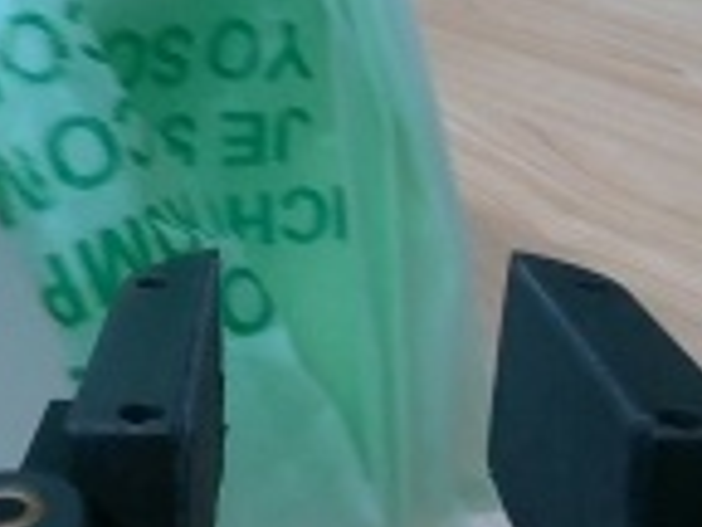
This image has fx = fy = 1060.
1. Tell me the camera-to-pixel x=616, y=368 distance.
8.2cm
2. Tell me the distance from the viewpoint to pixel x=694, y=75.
38.6cm
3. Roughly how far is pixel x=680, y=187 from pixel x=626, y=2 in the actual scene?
12.7cm
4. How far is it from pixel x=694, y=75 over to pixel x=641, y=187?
7.1cm
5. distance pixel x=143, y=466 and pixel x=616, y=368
3.7cm
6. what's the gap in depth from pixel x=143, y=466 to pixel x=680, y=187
26.7cm
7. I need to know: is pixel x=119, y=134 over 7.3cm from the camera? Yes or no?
yes
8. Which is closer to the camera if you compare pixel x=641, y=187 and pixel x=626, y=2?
pixel x=641, y=187
